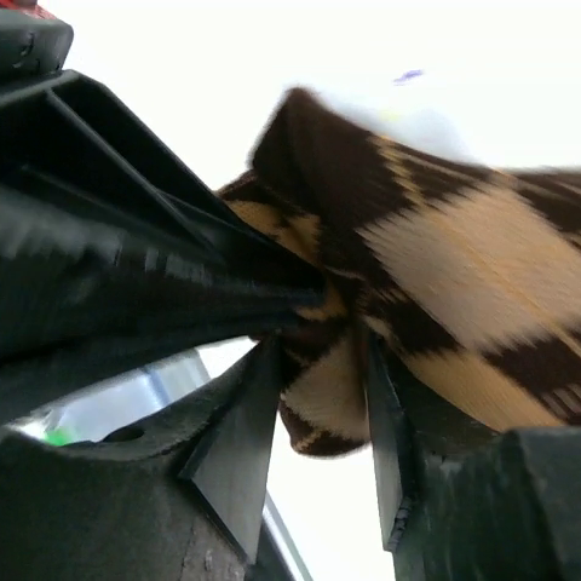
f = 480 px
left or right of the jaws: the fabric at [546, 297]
right
